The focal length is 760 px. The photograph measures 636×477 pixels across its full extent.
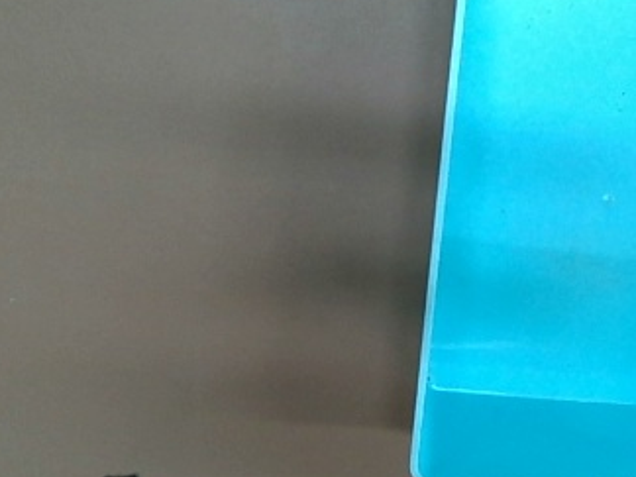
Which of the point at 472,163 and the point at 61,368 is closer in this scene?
the point at 472,163

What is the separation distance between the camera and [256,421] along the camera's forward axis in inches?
22.05

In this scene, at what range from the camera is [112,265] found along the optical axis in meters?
0.54

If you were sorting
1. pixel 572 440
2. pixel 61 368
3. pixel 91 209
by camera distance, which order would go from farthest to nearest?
pixel 61 368 > pixel 91 209 > pixel 572 440

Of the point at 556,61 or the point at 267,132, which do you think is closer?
the point at 556,61

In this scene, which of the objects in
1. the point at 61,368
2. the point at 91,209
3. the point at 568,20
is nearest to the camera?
the point at 568,20

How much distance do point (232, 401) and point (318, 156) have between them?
18.9 cm

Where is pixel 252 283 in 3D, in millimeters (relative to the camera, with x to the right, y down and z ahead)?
(-43, 31, 530)

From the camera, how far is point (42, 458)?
0.59m

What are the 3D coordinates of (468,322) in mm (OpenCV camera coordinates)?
(105, 59, 522)

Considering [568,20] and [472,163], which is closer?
[568,20]

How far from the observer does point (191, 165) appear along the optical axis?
1.676 feet

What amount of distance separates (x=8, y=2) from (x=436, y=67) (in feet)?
0.88

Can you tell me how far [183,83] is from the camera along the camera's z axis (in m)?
0.49

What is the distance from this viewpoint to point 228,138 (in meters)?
0.50

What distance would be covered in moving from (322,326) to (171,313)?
104mm

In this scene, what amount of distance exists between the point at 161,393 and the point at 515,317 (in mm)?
256

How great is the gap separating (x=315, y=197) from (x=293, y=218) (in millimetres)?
21

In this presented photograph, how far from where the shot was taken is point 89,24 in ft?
1.61

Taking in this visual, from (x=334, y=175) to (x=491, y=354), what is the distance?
0.17 meters

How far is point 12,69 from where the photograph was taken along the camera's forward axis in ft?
1.66

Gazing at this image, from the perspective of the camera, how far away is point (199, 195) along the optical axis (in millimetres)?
516

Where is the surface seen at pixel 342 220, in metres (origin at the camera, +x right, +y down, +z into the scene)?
(0.018, -0.012, 0.510)
